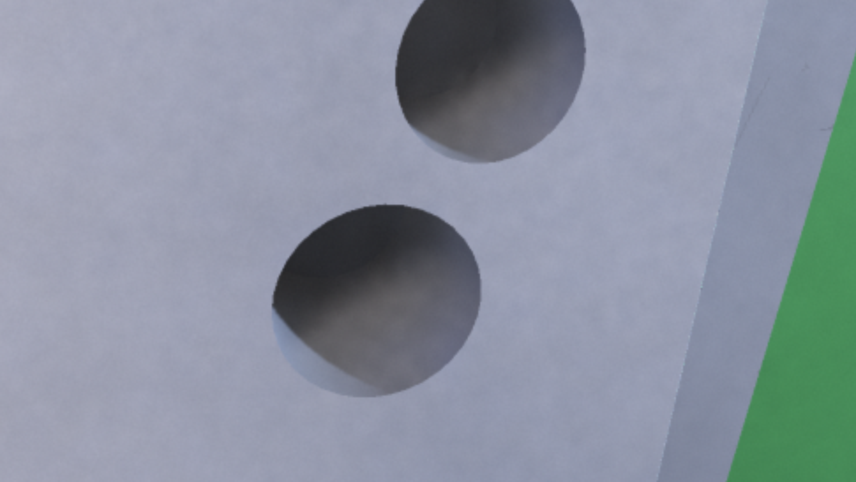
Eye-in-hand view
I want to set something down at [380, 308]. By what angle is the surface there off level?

Approx. 90°

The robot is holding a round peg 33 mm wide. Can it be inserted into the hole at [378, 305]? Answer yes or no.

Yes

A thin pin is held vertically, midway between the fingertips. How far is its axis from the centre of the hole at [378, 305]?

Approx. 30 mm

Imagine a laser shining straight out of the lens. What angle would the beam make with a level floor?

Approx. 62°

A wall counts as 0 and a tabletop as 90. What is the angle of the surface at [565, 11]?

Approx. 0°

